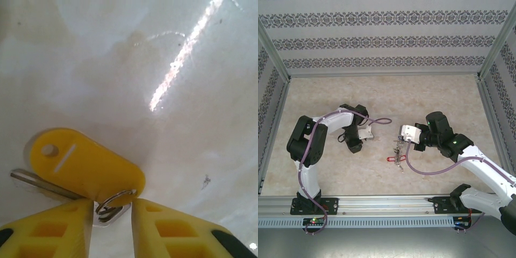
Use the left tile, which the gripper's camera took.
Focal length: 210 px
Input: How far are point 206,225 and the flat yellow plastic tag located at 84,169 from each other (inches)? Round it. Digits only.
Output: 2
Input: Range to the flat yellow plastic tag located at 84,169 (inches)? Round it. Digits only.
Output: 3
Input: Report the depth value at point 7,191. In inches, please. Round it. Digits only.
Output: 3
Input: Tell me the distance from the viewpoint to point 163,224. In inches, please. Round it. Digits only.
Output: 3
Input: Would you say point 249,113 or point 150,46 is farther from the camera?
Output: point 249,113
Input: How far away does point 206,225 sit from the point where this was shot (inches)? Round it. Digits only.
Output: 3
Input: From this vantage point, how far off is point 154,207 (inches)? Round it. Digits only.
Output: 3
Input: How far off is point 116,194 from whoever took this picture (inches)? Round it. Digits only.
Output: 4
